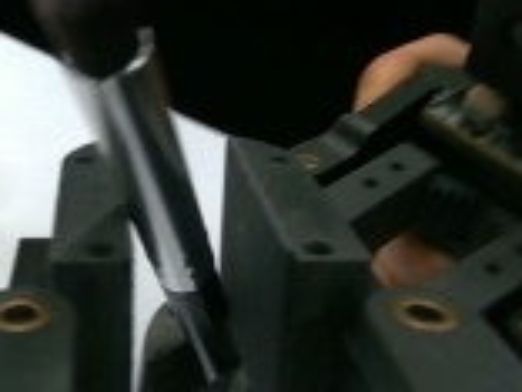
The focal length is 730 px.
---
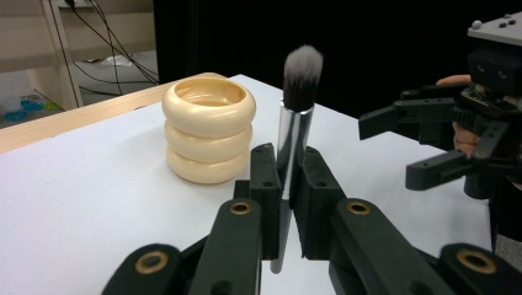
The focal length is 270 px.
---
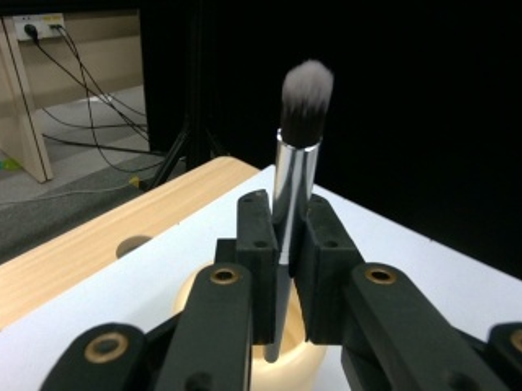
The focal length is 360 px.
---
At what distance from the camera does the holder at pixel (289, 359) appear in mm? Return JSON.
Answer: {"estimate_mm": 198}
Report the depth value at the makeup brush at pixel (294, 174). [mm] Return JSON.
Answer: {"estimate_mm": 80}
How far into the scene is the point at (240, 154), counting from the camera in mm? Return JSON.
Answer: {"estimate_mm": 1342}
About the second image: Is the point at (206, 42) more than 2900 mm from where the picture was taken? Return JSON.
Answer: {"estimate": false}
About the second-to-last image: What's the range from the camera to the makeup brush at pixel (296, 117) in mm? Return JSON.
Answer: {"estimate_mm": 76}
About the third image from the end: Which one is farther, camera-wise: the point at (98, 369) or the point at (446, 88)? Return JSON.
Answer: {"estimate": "point at (446, 88)"}
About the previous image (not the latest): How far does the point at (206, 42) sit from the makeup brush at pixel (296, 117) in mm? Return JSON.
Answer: {"estimate_mm": 1399}
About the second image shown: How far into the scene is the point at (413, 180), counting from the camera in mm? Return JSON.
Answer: {"estimate_mm": 193}
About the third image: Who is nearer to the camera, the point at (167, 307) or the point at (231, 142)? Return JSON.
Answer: {"estimate": "point at (167, 307)"}
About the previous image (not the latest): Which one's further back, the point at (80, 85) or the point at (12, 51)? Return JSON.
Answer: {"estimate": "point at (80, 85)"}
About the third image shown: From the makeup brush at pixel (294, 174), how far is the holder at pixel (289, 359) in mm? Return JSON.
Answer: {"estimate_mm": 153}
